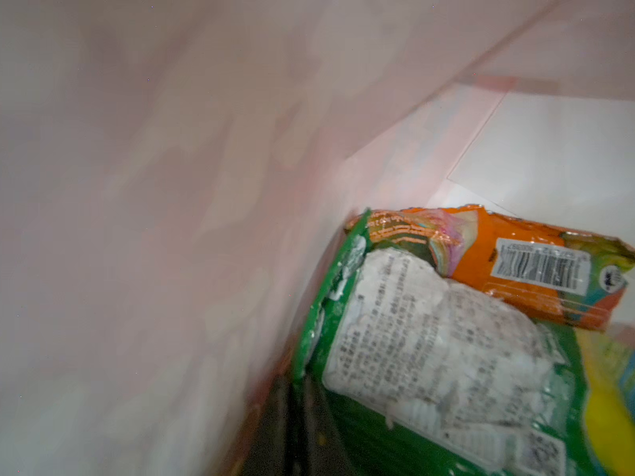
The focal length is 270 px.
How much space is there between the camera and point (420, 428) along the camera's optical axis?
0.296 feet

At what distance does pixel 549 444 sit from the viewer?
0.09 meters

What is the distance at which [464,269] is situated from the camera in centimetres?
11.5

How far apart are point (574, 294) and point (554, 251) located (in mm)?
15

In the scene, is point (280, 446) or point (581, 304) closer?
point (280, 446)

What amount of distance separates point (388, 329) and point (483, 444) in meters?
0.04

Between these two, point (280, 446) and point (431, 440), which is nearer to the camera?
point (280, 446)

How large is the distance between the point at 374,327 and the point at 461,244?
0.173 feet

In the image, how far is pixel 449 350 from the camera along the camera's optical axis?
93 mm

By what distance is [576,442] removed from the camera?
89mm

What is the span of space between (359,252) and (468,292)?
0.138ft

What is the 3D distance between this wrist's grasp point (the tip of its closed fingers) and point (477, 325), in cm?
6.7

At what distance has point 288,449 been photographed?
0.07 m

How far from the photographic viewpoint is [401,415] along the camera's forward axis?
3.59 inches

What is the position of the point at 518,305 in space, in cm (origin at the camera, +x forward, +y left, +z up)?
(11.0, -7.5, -2.4)

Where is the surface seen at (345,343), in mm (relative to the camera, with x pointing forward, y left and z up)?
(94, -9, -34)

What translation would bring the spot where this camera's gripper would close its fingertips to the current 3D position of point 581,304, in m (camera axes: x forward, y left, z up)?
(0.011, -0.103, 0.027)

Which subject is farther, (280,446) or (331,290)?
(331,290)

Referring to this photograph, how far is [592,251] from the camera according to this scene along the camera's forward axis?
0.11m

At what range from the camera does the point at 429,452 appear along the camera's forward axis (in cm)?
8.8

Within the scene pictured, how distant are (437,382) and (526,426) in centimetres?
2.8

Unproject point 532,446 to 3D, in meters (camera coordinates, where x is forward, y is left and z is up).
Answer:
(0.088, -0.064, -0.059)
